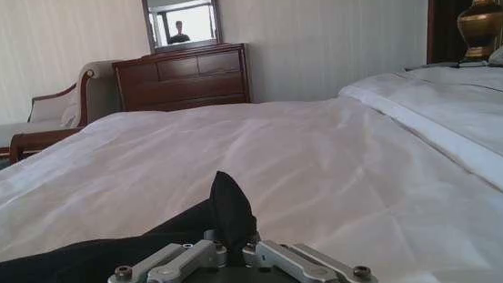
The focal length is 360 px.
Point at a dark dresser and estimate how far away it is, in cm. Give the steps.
Location: (191, 78)
Edge pixels: (119, 85), (247, 71)
Size in pixels = √((247 − 119)² + (85 − 71)²) = 129 px
Real size ≈ 111.0 cm
Depth = focal length × real size / size in pixels = 360 × 111.0 / 129 = 309.8 cm
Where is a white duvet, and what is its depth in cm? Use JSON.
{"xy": [335, 176], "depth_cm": 59.4}
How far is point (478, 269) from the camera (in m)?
0.333
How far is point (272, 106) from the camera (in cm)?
139.2
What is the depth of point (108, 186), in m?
0.693
